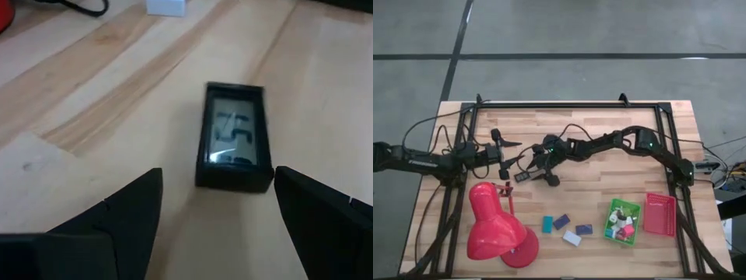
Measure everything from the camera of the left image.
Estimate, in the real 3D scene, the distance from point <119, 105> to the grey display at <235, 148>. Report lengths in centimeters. 7.9 cm
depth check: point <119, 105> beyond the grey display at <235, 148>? Yes
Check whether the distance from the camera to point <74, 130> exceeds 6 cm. Yes
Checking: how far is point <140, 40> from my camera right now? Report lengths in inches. 8.2 in
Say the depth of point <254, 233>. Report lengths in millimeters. 108 mm
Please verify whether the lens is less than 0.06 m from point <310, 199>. No
